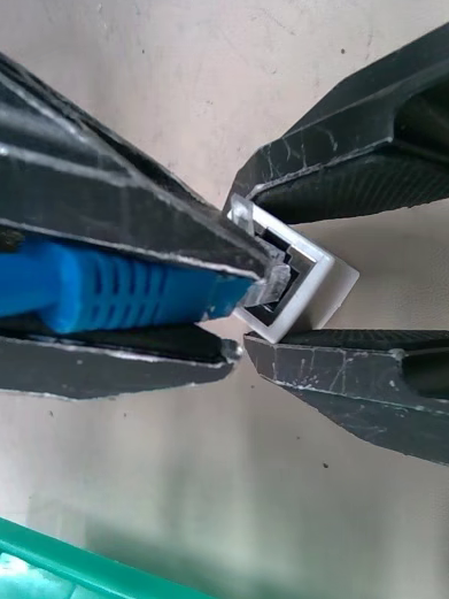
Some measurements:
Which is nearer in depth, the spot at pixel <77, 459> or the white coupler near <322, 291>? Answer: That would be the white coupler near <322, 291>.
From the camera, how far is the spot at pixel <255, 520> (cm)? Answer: I'd estimate 11.6 cm.
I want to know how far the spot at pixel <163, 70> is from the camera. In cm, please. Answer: Around 12.1 cm.
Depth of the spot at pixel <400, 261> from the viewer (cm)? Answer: It's 9.5 cm away.
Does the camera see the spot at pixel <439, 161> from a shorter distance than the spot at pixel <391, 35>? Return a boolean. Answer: true
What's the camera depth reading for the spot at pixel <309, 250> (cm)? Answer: Estimated at 7.9 cm.
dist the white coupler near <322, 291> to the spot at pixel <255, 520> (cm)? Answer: It's about 6.9 cm.
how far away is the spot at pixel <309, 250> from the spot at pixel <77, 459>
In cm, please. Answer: About 11.1 cm.
